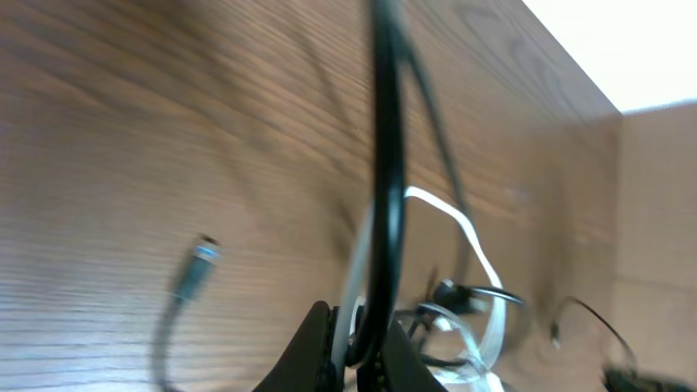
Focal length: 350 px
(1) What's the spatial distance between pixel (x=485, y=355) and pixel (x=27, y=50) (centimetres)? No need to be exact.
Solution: 54 cm
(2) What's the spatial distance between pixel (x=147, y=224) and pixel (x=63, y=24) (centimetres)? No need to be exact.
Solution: 12 cm
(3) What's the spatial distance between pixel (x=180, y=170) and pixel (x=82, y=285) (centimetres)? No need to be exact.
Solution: 9 cm
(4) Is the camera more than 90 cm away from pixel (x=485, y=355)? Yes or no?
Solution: no
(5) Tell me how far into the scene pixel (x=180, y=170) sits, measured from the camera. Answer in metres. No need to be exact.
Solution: 0.23 m
